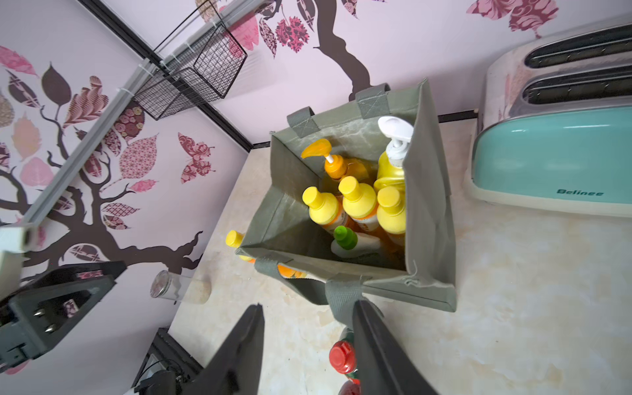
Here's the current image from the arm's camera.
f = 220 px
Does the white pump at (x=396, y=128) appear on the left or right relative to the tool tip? right
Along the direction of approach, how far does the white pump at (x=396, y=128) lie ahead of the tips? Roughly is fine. 21 cm
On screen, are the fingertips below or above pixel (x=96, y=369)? above
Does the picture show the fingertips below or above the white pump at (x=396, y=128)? below
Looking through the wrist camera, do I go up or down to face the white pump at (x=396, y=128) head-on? up
